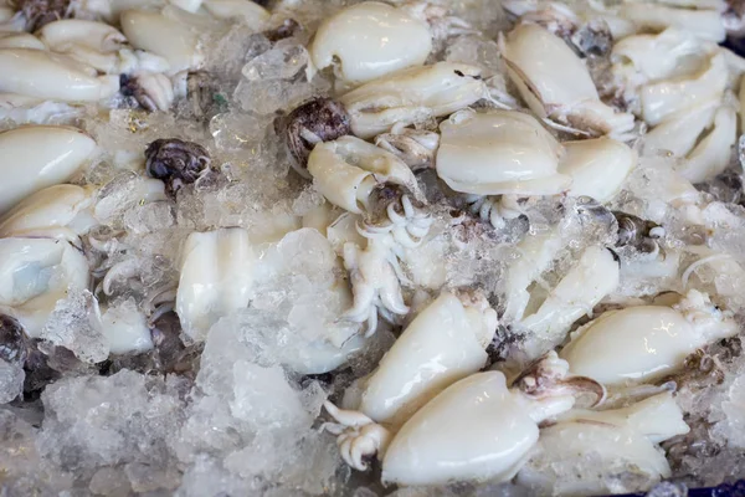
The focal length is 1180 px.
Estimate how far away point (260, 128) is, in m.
0.82
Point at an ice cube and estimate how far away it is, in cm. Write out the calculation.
Pixel: (77, 327)
Edge pixels: (63, 300), (96, 362)
Size in the image = √((96 − 63)² + (362 − 300)²) = 70 px
True size ≈ 4.2 cm
Distance = focal length × true size ÷ size in the image = 1180 × 4.2 ÷ 70 = 70.8 cm
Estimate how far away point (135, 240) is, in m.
0.75
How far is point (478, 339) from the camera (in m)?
0.71
